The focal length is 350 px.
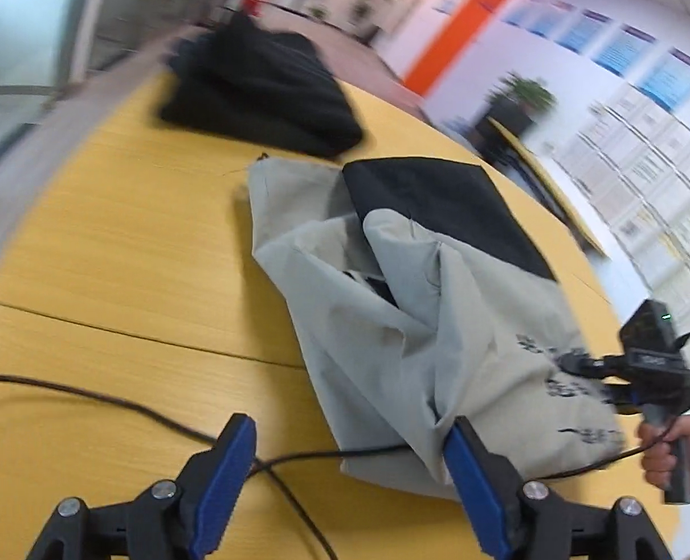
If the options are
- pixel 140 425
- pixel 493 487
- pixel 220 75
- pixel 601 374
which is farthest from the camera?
pixel 220 75

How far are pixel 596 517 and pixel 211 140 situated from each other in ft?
1.38

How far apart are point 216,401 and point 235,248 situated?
0.13m

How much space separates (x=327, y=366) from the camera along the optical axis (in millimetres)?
194

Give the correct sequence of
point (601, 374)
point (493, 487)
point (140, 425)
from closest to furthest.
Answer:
point (493, 487)
point (140, 425)
point (601, 374)

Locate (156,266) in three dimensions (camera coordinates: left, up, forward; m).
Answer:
(0.136, 0.013, 0.228)

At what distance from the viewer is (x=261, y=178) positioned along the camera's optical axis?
0.28 m

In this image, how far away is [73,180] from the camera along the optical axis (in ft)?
0.75

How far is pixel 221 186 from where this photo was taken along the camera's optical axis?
310 millimetres

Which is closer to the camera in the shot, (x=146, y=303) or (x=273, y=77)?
(x=146, y=303)

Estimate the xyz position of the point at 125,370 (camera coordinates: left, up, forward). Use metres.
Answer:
(0.134, -0.051, 0.175)

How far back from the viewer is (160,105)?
334 mm

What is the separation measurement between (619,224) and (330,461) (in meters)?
2.45

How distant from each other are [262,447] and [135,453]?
0.257 ft

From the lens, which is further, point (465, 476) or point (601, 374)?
point (601, 374)

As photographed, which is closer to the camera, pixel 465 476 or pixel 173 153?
pixel 465 476

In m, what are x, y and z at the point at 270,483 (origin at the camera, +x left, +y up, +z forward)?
(0.045, -0.119, 0.178)

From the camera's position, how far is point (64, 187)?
0.725 feet

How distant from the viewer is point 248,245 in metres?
0.28

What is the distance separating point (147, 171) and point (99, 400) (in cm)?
21.3

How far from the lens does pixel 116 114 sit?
30.2cm

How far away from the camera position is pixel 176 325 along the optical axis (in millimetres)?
210

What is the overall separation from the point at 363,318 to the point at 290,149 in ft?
0.99
